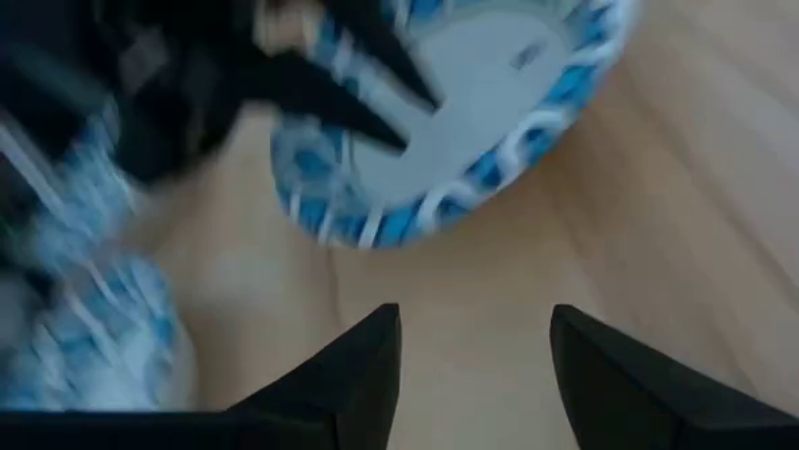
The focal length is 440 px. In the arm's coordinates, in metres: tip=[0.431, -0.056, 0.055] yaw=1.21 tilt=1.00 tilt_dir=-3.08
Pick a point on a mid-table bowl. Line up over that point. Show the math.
Mid-table bowl: pixel (459, 81)
Where the gripper would land: (559, 370)
Gap right in the image ≈ -0.031 m
Gap up in the image ≈ 0.158 m
Image right, in the arm's axes = (cos(yaw), sin(yaw)) = (cos(1.21), sin(1.21)) = (0.353, 0.936)
Image up, in the arm's axes = (-sin(yaw), cos(yaw)) = (-0.936, 0.353)
Move = gap right × image right + gap up × image up = -0.031 × (0.353, 0.936) + 0.158 × (-0.936, 0.353) = (-0.159, 0.027) m
Goal = tip + move = (0.431, -0.056) + (-0.159, 0.027) = (0.272, -0.029) m
Length of the move = √((-0.159)² + 0.027²) = 0.161 m
Lined up before moving (within 0.02 m)? 0.161 ≥ 0.02, so no
